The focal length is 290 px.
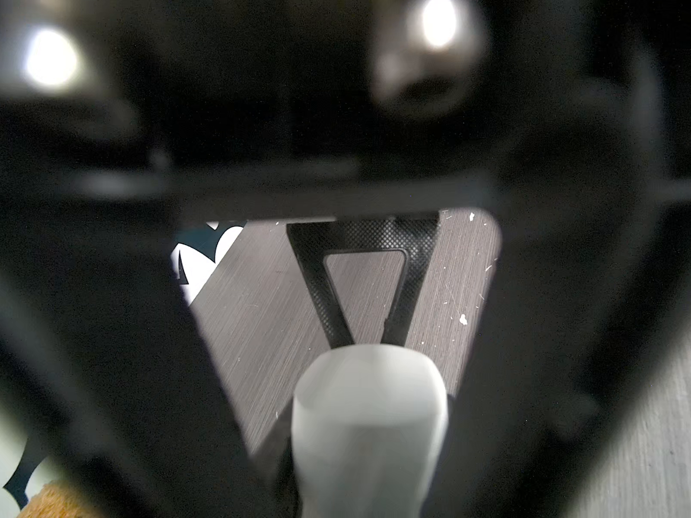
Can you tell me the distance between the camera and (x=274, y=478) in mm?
73

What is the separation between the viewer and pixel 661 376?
0.667 ft

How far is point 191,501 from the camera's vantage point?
39 millimetres

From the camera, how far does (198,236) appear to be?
2.116 feet

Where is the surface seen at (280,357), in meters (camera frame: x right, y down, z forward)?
(-0.085, 0.123, 0.405)

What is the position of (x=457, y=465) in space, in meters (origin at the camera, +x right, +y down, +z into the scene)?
(0.019, 0.033, 0.050)

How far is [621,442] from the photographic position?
0.649ft

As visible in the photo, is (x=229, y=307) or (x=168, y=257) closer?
(x=168, y=257)

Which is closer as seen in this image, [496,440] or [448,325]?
[496,440]

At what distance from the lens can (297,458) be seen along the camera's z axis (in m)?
0.068

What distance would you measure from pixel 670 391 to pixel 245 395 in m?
0.427

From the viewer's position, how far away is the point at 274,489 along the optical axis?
0.072 m

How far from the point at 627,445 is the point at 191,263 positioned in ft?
2.255

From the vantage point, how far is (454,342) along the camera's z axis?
0.976 feet

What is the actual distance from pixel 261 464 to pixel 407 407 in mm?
35

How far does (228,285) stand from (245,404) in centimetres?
23.7

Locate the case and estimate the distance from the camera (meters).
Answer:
(366, 426), 0.063 meters

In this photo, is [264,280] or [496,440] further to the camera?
[264,280]
